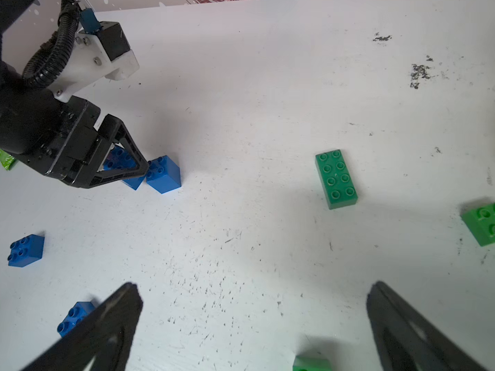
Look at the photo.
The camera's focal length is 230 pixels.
> If I put my fingers on the left side of the green oblong studded brick at pixel [341, 196], from the camera's view, are they between the green oblong studded brick at pixel [341, 196] and the small blue brick at pixel [26, 249]?
yes
> With x set to the green oblong studded brick at pixel [341, 196]'s center column, would img[:, :x] contain the small blue brick at pixel [26, 249]'s center?
yes
